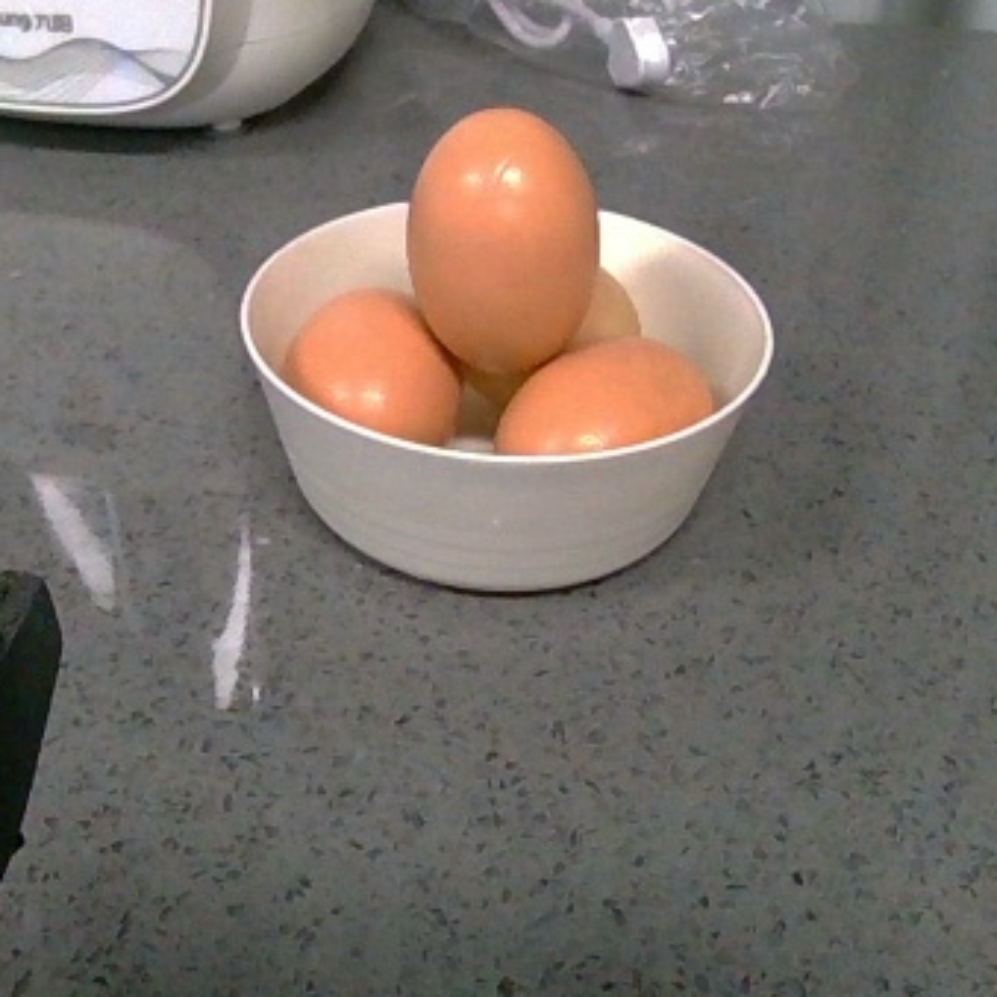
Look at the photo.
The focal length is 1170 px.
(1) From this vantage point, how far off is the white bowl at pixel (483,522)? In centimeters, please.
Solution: Close to 23.0 cm.
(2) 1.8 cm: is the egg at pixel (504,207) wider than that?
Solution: yes
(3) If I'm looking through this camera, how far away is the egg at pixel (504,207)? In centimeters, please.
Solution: The camera is 24.4 cm from the egg at pixel (504,207).
